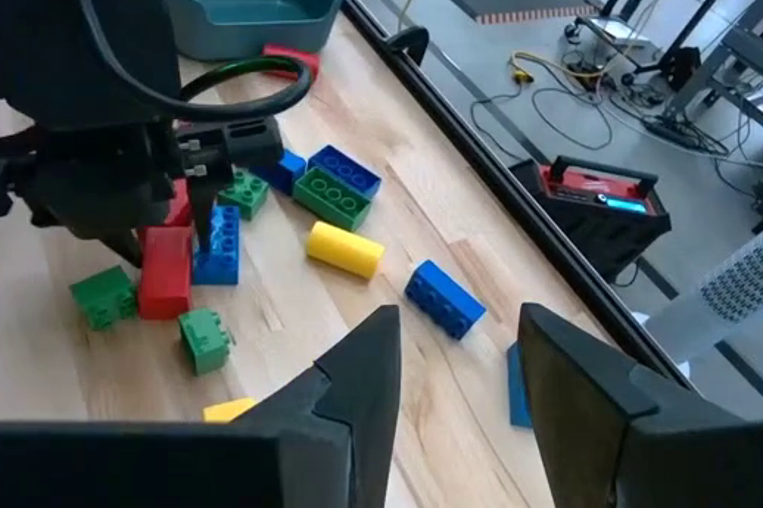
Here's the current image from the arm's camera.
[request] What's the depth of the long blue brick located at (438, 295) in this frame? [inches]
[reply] 15.2
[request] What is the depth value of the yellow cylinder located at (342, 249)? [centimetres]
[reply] 39.2
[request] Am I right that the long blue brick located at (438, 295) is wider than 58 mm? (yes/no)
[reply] no
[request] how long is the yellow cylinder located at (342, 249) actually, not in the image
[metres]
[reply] 0.059
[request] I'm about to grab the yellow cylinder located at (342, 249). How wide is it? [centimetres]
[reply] 3.0
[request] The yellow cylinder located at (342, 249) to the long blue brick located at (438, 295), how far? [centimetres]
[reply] 8.6
